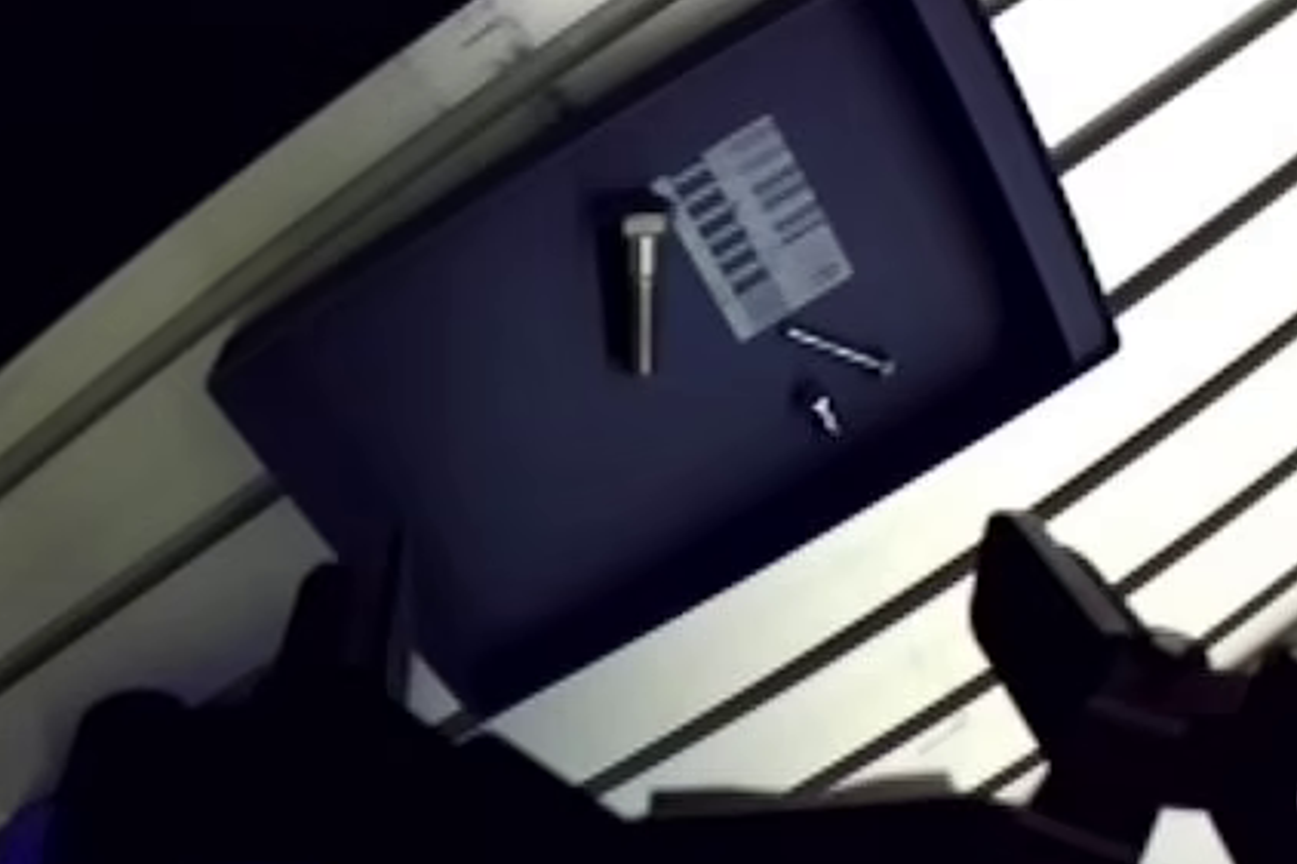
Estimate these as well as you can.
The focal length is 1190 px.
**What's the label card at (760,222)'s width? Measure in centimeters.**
4 centimeters.

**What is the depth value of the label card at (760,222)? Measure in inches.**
12 inches.

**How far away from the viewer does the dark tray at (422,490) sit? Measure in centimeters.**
33 centimeters.

